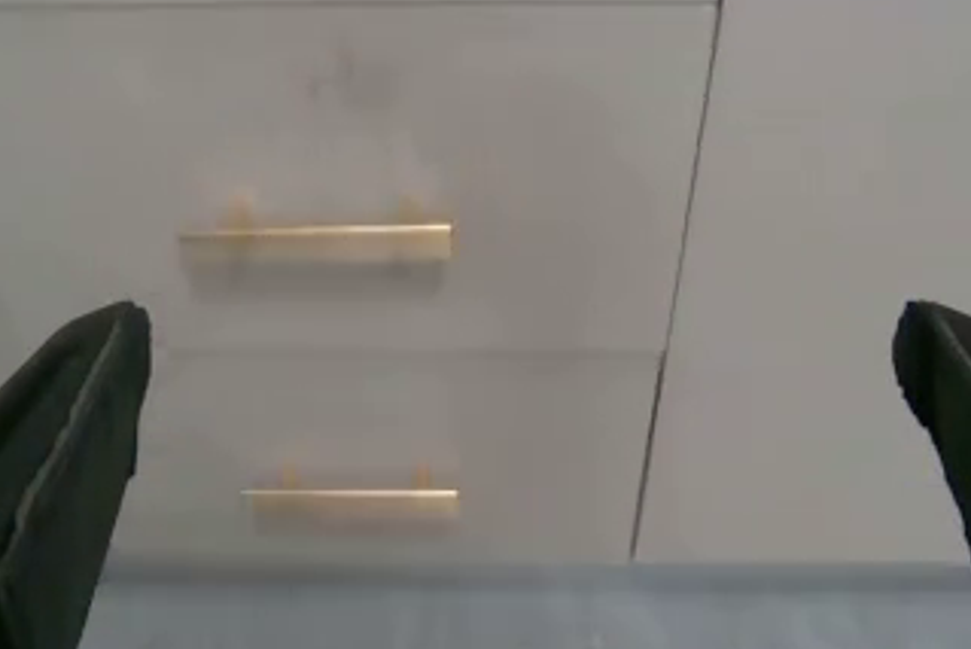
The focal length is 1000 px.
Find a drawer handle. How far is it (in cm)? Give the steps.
Location: (299, 504)
Edge pixels: (248, 500), (458, 495)
Apparent span = √((458 − 248)² + (500 − 495)²) = 210 px
Real span ≈ 15.1 cm
Distance from the camera = focal length × real span ÷ apparent span = 1000 × 15.1 ÷ 210 = 71.9 cm
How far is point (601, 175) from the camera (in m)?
0.532
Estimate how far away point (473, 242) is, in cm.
56.3
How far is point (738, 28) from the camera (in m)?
0.477
